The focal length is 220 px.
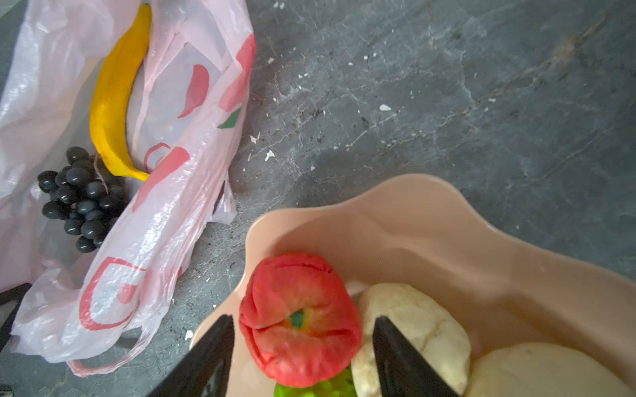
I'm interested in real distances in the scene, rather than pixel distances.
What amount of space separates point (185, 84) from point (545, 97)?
0.326 metres

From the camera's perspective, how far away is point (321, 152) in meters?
0.205

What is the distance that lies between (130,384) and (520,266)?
0.392 m

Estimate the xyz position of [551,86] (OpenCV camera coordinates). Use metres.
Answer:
(0.173, -0.074, 0.156)

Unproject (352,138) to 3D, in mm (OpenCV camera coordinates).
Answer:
(42, -50, 197)

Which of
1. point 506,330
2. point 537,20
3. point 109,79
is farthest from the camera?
point 109,79

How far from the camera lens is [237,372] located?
0.553 feet

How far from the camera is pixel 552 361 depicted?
0.099m

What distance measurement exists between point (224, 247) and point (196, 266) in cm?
4.0

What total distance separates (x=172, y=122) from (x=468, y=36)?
0.294 m

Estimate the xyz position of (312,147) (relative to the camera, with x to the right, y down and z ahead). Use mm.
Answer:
(7, -45, 208)

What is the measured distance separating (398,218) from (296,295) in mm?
77

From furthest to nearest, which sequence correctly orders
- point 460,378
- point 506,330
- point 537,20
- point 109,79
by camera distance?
point 109,79 → point 537,20 → point 506,330 → point 460,378

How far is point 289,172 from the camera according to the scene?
0.214 m

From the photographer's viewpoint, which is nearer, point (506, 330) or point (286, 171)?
point (506, 330)

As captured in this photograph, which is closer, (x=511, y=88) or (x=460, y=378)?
(x=460, y=378)

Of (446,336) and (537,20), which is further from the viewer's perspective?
(537,20)

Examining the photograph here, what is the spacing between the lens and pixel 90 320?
0.161m

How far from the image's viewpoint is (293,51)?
218 mm

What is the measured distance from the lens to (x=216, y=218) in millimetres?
195

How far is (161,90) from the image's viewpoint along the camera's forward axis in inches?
10.56

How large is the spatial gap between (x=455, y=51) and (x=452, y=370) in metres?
0.204

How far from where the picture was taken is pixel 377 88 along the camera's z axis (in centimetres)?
19.2
